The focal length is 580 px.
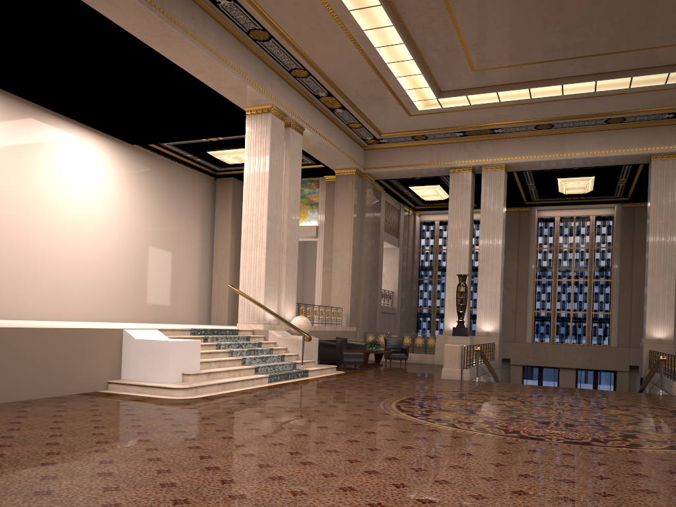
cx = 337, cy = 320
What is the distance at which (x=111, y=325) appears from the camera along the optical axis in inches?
454

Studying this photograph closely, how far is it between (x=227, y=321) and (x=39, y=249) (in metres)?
7.50

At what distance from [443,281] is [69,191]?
16108 mm

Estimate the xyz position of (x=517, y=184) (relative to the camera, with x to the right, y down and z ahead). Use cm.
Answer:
(643, -487, 2087)

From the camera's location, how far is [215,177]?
21.3 meters

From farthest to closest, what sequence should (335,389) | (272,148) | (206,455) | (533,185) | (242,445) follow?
(533,185) → (272,148) → (335,389) → (242,445) → (206,455)

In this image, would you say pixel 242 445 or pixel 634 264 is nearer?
pixel 242 445

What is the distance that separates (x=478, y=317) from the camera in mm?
18359

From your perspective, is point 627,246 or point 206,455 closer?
point 206,455

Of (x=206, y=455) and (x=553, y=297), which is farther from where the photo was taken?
(x=553, y=297)

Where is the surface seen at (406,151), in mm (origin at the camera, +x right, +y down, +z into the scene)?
(2254, -5568, 19191)

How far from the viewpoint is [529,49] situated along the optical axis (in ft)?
42.4

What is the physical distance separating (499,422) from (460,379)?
5.89 meters

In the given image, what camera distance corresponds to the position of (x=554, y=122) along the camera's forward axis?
16787 mm

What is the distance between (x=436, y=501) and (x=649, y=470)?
2.35 meters

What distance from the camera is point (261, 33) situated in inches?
483

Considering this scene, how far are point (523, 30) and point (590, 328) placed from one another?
14871 millimetres

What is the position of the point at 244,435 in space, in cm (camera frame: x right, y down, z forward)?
(-95, 117, 594)

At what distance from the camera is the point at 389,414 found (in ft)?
25.4

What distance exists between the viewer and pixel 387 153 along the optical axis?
1944 centimetres

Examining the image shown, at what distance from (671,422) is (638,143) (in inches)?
450

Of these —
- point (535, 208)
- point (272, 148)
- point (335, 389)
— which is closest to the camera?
point (335, 389)

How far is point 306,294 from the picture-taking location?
28821 mm
